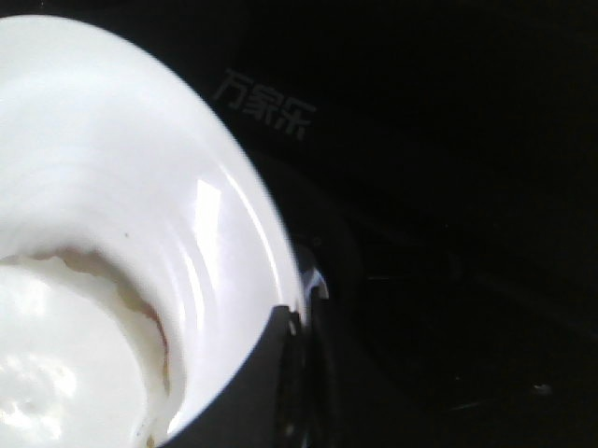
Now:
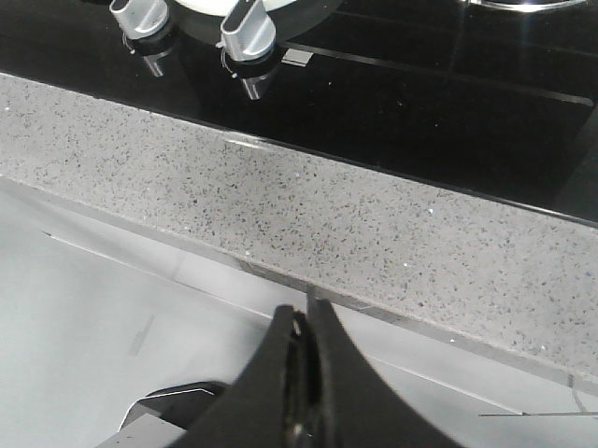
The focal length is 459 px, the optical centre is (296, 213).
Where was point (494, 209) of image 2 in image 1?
out of view
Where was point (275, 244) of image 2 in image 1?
out of view
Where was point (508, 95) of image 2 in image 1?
out of view
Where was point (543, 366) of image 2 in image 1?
out of view
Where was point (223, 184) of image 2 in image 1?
out of view
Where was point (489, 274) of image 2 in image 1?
out of view
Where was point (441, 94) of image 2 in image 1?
out of view
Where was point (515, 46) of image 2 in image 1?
out of view
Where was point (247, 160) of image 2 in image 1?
out of view
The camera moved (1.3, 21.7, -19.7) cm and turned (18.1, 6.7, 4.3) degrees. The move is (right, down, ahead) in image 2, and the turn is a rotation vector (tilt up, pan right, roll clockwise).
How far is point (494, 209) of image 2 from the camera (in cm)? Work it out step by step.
Same point in image 1: out of view, so can't triangulate
Depth by eye ≈ 28.4 cm
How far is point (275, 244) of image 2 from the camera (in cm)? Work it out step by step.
Same point in image 1: out of view, so can't triangulate
Depth by eye ≈ 29.8 cm
